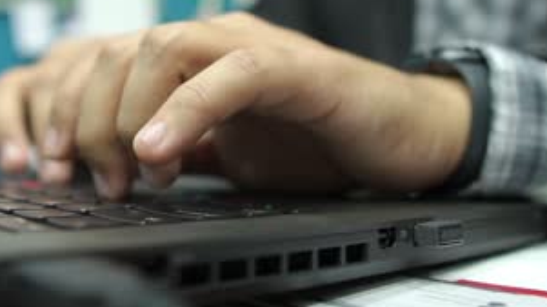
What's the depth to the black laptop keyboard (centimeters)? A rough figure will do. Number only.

40

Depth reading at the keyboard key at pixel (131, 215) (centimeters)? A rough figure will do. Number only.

38

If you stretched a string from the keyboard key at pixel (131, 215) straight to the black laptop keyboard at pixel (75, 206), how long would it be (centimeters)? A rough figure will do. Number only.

4

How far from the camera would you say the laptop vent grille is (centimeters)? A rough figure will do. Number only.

33

